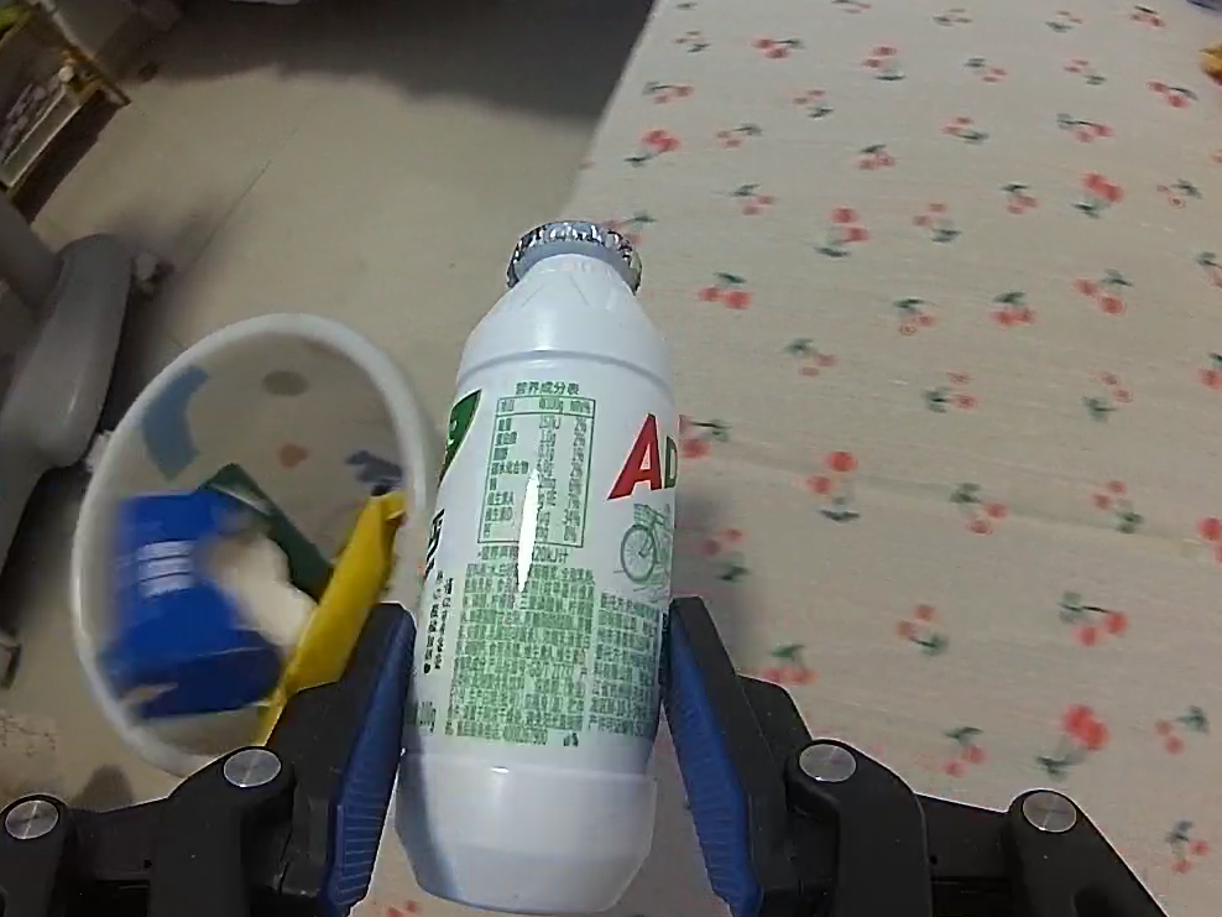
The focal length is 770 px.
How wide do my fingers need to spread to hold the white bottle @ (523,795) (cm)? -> roughly 3.7 centimeters
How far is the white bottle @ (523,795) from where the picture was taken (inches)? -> 3.6 inches from the camera.
